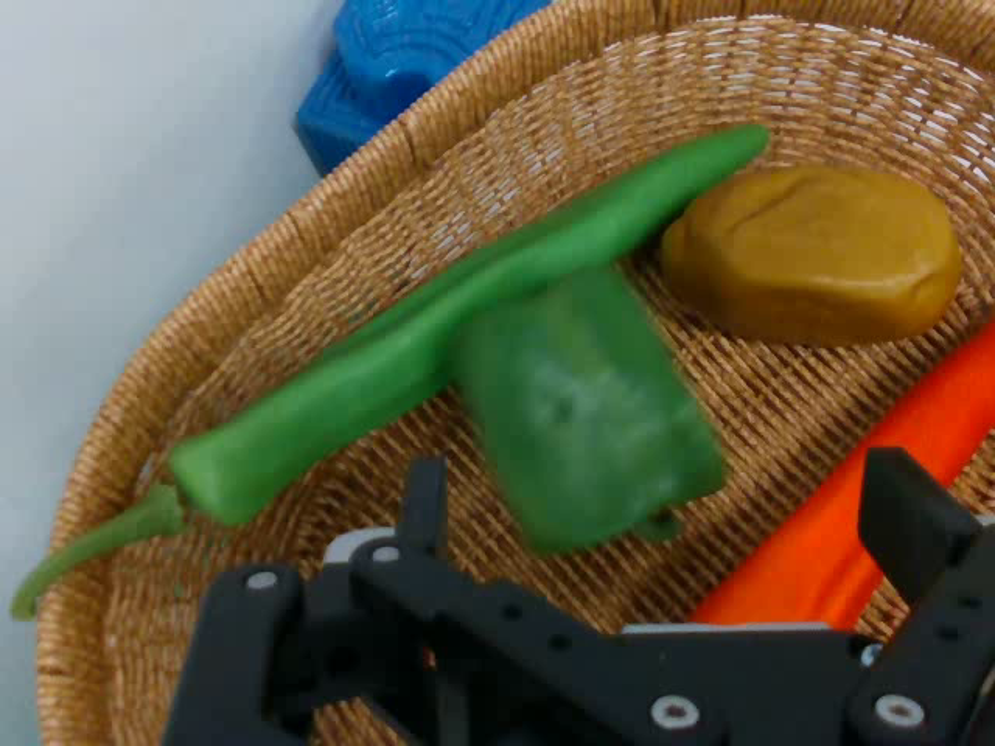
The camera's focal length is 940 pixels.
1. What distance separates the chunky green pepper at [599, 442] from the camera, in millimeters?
272 millimeters
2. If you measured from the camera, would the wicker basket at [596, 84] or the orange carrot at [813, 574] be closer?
the orange carrot
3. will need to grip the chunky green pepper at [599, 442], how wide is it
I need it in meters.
0.063 meters
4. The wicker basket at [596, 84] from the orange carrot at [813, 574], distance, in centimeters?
18.4 centimeters
